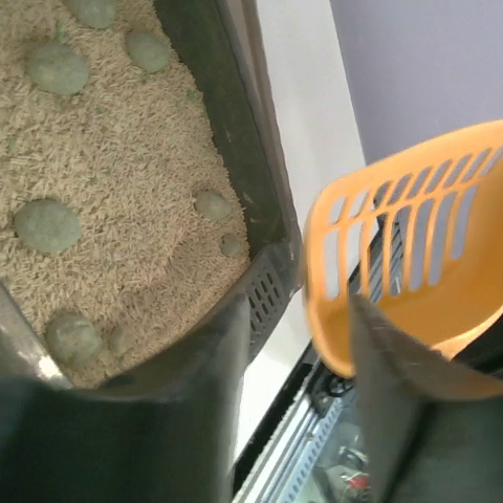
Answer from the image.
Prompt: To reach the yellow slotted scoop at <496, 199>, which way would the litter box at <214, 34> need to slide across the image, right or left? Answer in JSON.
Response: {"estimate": "right"}

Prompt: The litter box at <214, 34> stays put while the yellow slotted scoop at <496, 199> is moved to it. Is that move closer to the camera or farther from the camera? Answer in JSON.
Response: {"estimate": "farther"}

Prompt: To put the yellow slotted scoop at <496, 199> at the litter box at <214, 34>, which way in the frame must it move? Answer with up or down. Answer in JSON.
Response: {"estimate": "up"}

